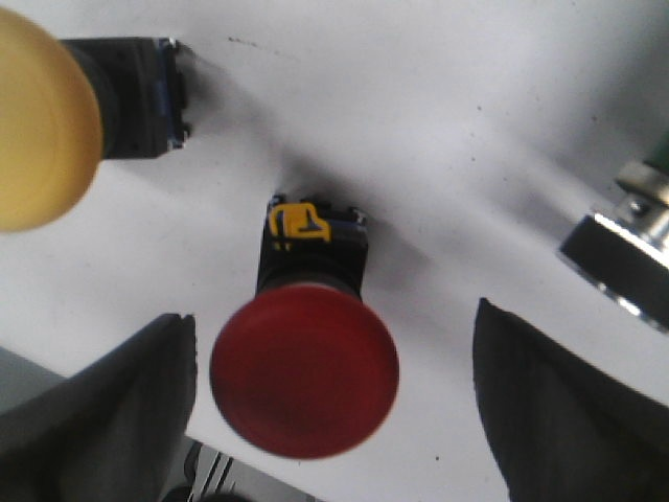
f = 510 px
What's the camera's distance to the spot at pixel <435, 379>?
191 mm
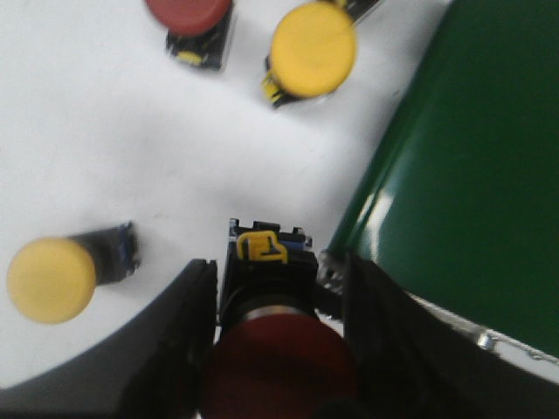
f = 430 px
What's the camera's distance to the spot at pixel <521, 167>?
201 mm
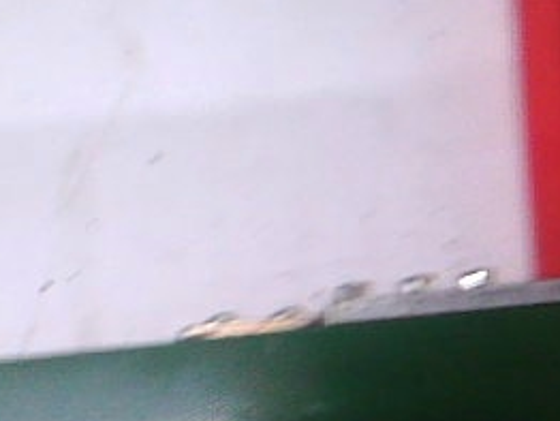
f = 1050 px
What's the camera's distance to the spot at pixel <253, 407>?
230 mm
